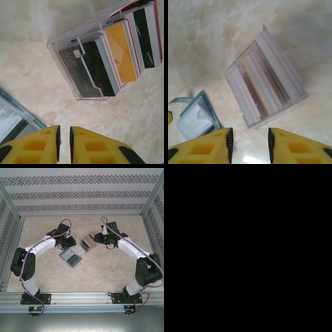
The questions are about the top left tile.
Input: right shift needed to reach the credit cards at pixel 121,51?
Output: Yes.
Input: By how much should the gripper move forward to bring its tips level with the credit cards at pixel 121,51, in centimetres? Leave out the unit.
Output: 10.7
